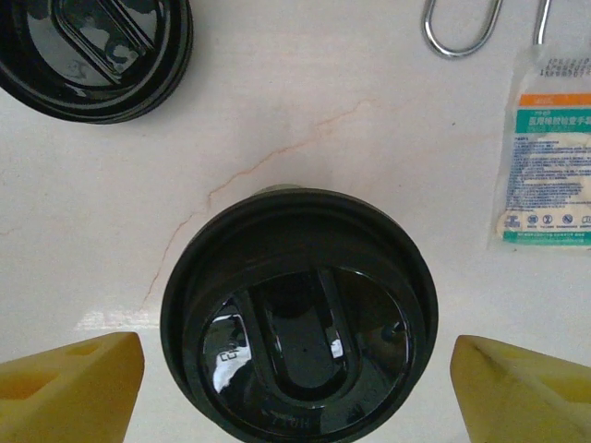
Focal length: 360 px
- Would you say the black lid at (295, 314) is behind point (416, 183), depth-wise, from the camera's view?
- nope
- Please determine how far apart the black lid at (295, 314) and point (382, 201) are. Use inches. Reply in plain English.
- The distance from the black lid at (295, 314) to point (382, 201) is 5.5 in.
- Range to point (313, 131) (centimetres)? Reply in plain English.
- The z-distance from the camera to point (313, 131) is 20.7 cm.
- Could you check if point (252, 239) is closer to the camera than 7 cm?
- nope
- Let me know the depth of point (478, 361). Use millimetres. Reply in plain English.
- The distance between the lens and point (478, 361) is 82 mm.
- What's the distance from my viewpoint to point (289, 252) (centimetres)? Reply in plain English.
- Relative to the camera, point (289, 252) sits at a depth of 9.3 cm.
